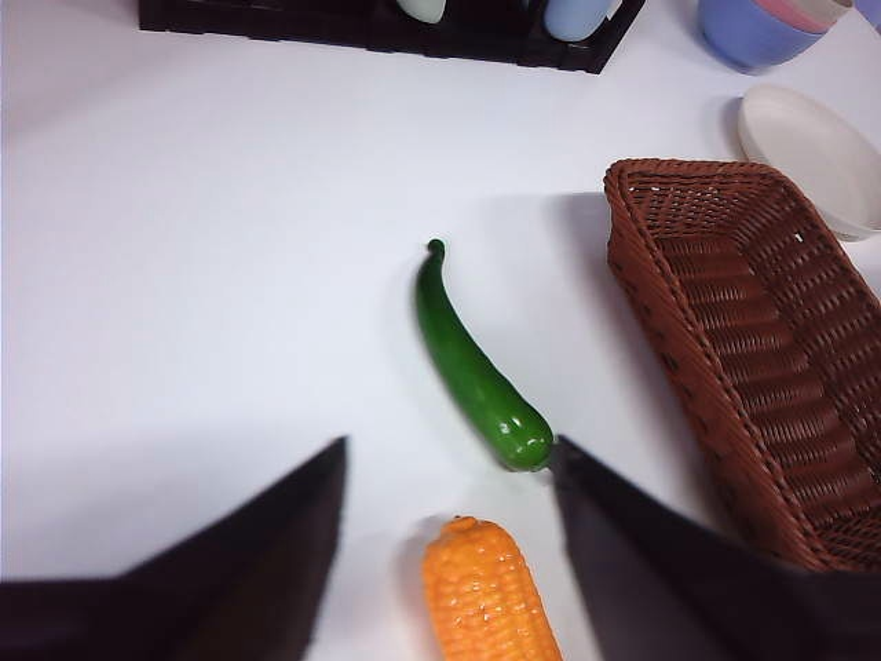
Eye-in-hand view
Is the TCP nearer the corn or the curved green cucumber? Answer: corn
